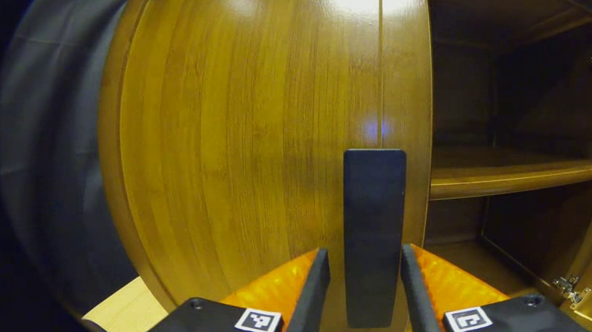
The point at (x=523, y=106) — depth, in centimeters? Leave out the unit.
28.9
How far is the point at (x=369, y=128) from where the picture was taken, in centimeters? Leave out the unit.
15.1
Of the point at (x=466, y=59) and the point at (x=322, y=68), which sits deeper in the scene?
point at (x=466, y=59)
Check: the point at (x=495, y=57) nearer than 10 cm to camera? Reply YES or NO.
NO
